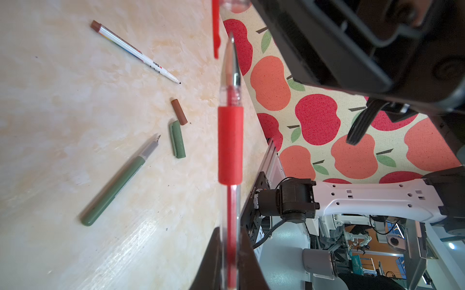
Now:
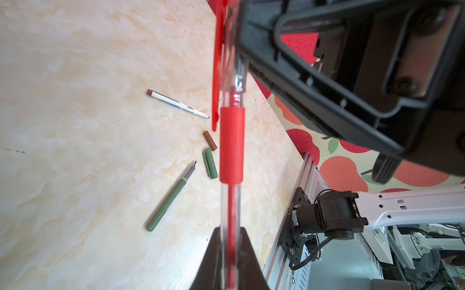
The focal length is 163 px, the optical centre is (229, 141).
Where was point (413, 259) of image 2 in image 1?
[330, 230]
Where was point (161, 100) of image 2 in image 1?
[115, 43]
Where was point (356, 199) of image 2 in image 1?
[313, 186]
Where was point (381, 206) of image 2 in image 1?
[332, 194]
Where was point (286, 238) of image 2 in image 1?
[247, 220]
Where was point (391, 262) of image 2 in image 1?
[317, 234]
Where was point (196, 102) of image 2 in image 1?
[164, 59]
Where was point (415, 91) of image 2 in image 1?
moved
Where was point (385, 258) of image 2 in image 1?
[314, 232]
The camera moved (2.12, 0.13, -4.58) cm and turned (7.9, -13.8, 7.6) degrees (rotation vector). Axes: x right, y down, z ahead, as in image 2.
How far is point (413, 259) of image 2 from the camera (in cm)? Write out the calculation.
In image 1: (330, 230)
Lens distortion: small, but non-square pixels can throw off triangulation
Depth ≈ 93.3 cm
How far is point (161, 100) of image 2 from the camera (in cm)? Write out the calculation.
In image 1: (115, 43)
Lens distortion: small, but non-square pixels can throw off triangulation
Depth ≈ 30.3 cm
